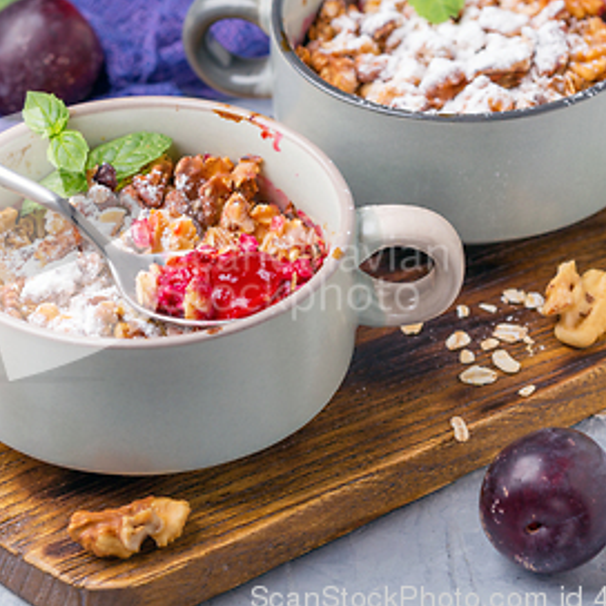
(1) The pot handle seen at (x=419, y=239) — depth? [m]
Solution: About 0.539 meters
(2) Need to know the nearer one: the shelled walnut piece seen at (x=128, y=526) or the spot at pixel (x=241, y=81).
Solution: The shelled walnut piece seen at (x=128, y=526)
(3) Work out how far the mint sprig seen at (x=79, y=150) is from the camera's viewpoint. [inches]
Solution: About 22.7 inches
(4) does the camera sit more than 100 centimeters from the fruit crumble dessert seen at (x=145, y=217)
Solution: No
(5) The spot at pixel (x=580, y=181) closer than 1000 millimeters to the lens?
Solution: Yes
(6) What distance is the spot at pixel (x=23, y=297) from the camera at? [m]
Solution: About 0.552 meters
